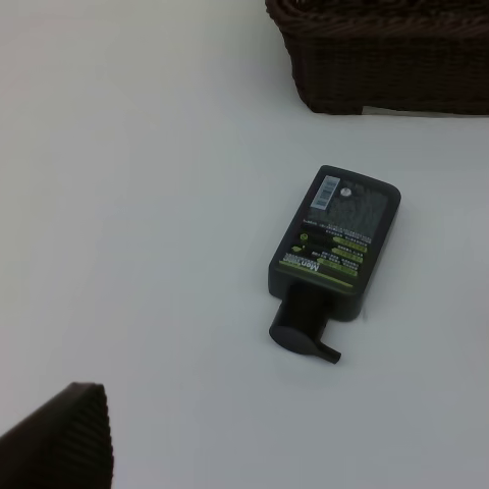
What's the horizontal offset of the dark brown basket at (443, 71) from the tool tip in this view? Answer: 11.5 cm to the right
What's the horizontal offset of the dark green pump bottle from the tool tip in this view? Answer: 2.5 cm to the right
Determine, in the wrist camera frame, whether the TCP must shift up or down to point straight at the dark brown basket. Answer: Up
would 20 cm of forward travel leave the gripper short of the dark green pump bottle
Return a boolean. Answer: True
